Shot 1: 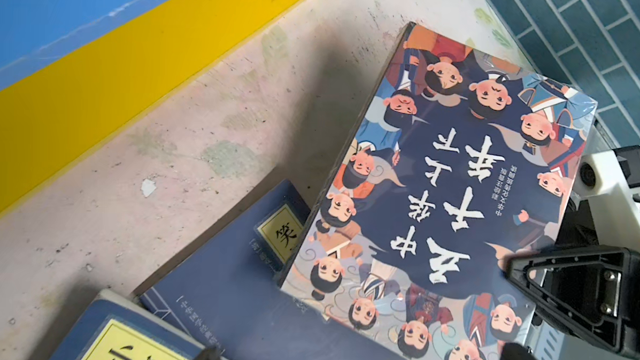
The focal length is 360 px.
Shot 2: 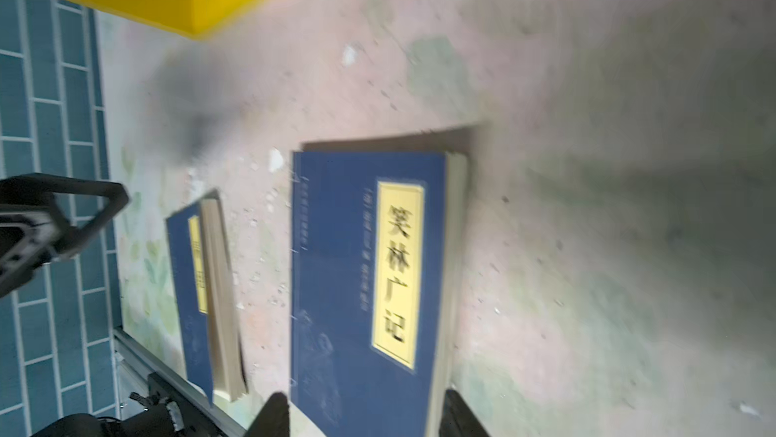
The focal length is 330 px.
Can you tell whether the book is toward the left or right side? Left.
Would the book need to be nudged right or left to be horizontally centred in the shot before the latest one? Left.
